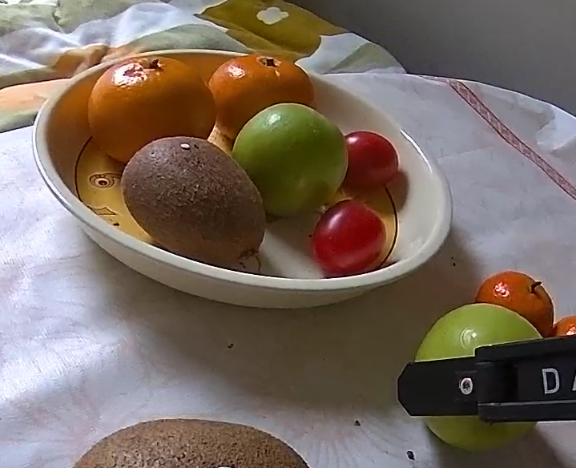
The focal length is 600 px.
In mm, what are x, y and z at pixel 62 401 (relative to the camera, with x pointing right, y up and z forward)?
(-78, -57, 190)

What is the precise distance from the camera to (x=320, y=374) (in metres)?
0.229

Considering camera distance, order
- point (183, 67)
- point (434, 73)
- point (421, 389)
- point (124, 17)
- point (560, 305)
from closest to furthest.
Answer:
point (421, 389) → point (183, 67) → point (560, 305) → point (124, 17) → point (434, 73)

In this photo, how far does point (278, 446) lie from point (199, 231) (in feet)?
0.359

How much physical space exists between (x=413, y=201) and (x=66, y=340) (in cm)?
18.5

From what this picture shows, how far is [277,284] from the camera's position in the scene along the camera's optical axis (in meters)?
0.209

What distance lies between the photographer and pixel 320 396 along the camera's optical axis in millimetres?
222

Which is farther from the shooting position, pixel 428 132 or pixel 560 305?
pixel 428 132

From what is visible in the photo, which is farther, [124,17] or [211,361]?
[124,17]

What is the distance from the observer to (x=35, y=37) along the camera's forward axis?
0.729 metres

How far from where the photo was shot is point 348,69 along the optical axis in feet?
2.740

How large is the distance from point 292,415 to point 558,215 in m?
0.274

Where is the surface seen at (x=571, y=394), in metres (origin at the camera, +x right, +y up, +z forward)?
(0.067, -0.033, 0.124)

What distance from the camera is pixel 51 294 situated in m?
0.225

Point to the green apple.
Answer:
(468, 332)

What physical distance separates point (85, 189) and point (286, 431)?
14.5 centimetres

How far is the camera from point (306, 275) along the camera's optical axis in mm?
262

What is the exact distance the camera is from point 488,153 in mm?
426
